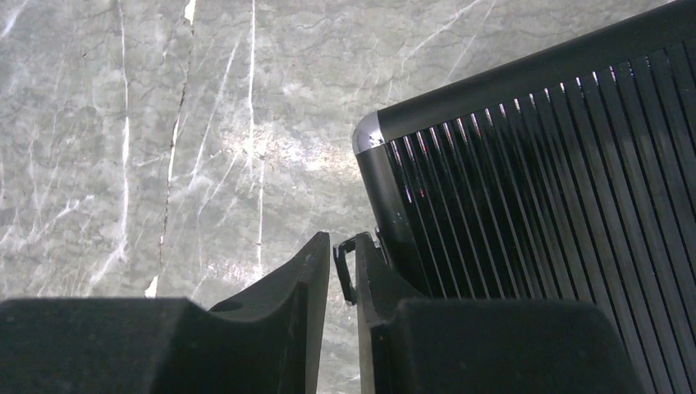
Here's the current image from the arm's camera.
Q1. Camera distance of the point at (603, 233), in millimetres? Roughly is fine.
A1. 120 mm

Q2. Camera distance of the point at (362, 107), in millimetres? Roughly is fine.
A2. 203 mm

Q3. Camera distance of the point at (207, 294), in millimetres? Roughly is fine.
A3. 243 mm

Q4. Camera distance of the point at (364, 139), in millimetres? Roughly is fine.
A4. 139 mm

Q5. Camera distance of the point at (52, 46), in millimetres? Roughly is fine.
A5. 257 mm

Q6. Camera distance of the point at (395, 90), in millimetres? Roughly is fine.
A6. 198 mm

Q7. i need the depth for the point at (322, 361)
Measure in millimetres. Roughly is fine.
A7. 225 mm

